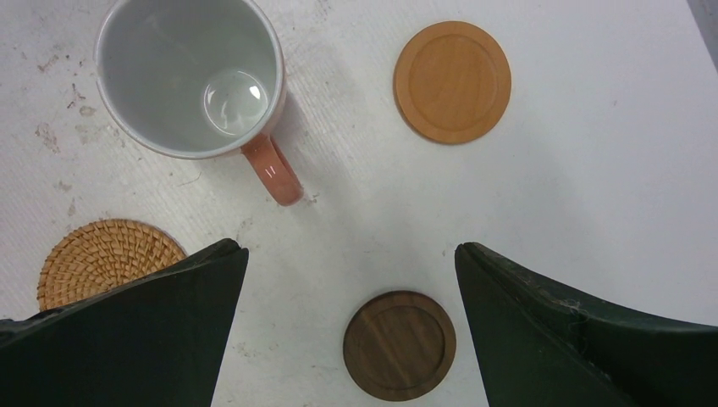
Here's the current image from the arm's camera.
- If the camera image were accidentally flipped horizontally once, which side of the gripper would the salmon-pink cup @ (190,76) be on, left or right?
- right
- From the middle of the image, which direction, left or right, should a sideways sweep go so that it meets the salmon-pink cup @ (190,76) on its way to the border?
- left
